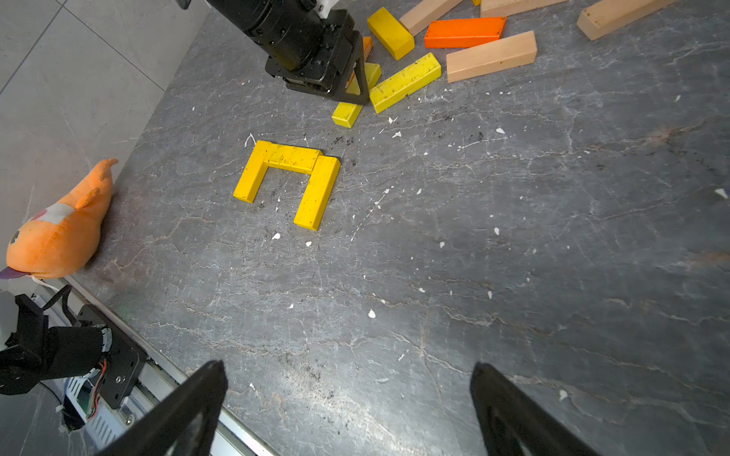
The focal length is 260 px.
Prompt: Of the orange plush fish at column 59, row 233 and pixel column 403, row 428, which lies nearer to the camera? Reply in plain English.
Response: Pretty sure it's pixel column 403, row 428.

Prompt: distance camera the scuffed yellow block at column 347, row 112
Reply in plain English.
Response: I'd say 34.2 cm.

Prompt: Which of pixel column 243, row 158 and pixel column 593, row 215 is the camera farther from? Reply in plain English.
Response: It's pixel column 243, row 158.

